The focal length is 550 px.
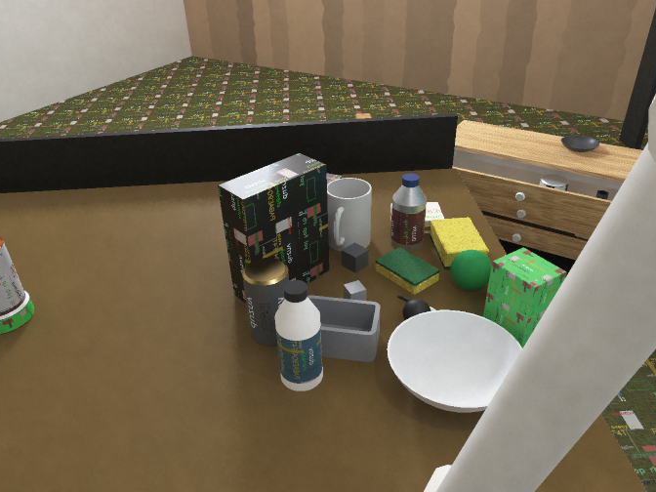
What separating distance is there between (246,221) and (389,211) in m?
0.44

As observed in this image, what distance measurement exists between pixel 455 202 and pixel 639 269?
0.95 meters

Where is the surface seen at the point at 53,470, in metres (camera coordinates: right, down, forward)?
(-0.334, 0.272, 0.659)

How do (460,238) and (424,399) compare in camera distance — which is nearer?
(424,399)

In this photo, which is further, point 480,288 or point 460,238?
point 460,238

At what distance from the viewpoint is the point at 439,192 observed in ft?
4.01

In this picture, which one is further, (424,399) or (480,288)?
(480,288)

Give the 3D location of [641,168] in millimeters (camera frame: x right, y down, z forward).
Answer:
(136, -34, 246)

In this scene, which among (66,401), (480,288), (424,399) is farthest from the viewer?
(480,288)

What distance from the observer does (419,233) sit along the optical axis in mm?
1018

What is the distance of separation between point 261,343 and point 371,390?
182mm

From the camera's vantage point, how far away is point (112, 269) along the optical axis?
1.01m

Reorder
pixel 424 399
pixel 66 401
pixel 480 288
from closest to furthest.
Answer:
pixel 424 399 → pixel 66 401 → pixel 480 288

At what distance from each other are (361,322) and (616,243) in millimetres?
608

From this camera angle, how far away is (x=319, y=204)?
2.949ft

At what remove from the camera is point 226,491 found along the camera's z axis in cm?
63.3

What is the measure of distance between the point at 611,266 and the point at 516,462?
0.16 m

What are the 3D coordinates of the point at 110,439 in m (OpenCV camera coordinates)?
(-0.277, 0.247, 0.694)

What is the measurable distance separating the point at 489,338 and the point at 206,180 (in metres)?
0.84

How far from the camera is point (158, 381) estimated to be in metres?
0.78

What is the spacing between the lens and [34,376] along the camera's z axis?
0.79 metres

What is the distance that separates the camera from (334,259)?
40.14 inches

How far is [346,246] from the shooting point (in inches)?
40.57
